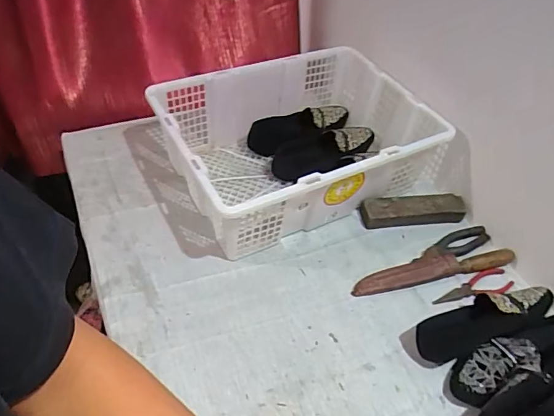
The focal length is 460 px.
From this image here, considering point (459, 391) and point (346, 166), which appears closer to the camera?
point (459, 391)

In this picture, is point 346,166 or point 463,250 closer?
point 346,166

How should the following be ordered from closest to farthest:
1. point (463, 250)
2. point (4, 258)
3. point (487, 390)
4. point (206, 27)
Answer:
point (4, 258) → point (487, 390) → point (463, 250) → point (206, 27)

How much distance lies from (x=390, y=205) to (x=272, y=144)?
27.8cm

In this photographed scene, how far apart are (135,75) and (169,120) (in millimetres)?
382

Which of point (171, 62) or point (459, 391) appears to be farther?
point (171, 62)

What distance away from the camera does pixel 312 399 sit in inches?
25.09

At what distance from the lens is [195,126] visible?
94.0cm

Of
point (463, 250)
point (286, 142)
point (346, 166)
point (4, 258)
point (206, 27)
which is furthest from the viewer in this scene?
point (206, 27)

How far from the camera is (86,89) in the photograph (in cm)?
110.5

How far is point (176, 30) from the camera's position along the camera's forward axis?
112.5 centimetres

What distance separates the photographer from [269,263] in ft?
2.614

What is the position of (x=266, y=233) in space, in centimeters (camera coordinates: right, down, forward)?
(-1.7, 4.3, 76.7)

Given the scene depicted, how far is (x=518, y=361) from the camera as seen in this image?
0.641 metres

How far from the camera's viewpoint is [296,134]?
973mm

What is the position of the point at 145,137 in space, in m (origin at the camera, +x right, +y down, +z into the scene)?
(-0.285, -0.154, 0.992)

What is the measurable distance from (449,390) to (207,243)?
447 mm

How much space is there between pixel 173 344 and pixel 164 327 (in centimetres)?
3.2

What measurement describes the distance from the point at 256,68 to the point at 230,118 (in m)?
0.141

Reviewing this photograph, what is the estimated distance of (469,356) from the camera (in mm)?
664

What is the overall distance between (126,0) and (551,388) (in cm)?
102.4

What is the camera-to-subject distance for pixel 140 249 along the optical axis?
0.773m

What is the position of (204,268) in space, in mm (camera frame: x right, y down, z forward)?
(-122, 101, 771)
